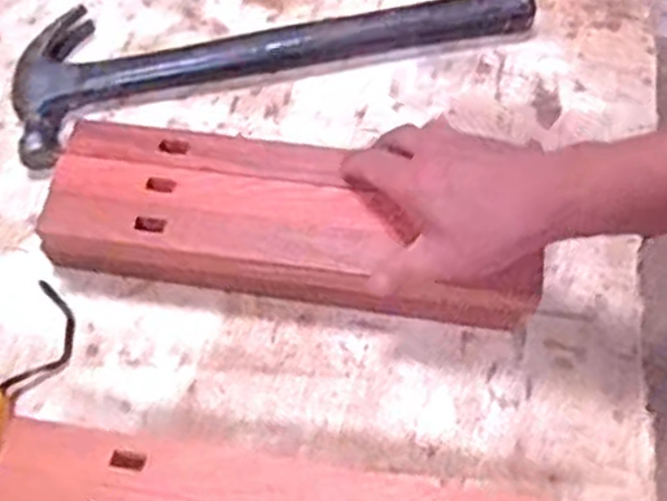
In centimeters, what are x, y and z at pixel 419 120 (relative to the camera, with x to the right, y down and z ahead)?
(6.7, -10.1, 64.7)

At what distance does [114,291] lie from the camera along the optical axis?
0.59m

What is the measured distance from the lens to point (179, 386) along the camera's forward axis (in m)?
0.56

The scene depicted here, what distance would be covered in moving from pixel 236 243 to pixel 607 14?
0.37 m

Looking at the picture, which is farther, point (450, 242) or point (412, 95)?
point (412, 95)

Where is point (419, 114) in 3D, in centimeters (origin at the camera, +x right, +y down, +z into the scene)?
(6.7, -10.6, 64.8)

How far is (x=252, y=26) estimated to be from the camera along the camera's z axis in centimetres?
69.7

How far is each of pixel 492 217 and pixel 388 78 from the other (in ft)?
0.79

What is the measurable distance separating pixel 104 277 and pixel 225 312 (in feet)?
0.30

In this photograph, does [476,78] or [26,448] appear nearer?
[26,448]

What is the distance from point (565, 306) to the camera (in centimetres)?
56.8

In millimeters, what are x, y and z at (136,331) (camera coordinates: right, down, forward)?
(-134, 55, 577)

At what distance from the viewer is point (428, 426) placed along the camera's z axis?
1.768 ft

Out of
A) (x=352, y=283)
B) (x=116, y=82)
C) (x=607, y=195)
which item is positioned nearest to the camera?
(x=607, y=195)

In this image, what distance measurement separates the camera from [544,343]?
1.831 ft

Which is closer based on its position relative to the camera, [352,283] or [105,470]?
[105,470]

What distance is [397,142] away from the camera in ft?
1.74

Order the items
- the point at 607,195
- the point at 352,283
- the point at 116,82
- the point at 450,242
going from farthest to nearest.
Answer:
the point at 116,82, the point at 352,283, the point at 450,242, the point at 607,195

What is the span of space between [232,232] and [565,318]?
230 mm

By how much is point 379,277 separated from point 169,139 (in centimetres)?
18.3

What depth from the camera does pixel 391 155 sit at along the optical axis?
517 mm

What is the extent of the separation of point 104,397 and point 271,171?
186 mm

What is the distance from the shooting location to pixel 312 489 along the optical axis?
46.8cm
